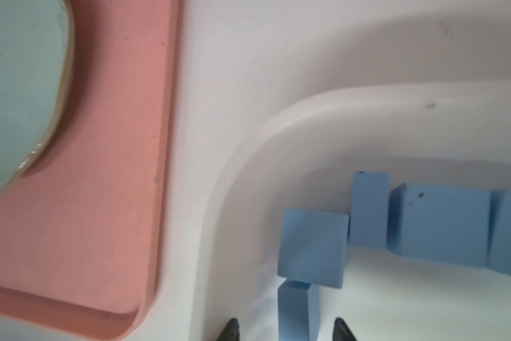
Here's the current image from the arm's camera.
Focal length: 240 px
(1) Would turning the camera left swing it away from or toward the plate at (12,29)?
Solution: toward
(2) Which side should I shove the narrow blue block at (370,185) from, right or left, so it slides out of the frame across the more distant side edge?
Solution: right
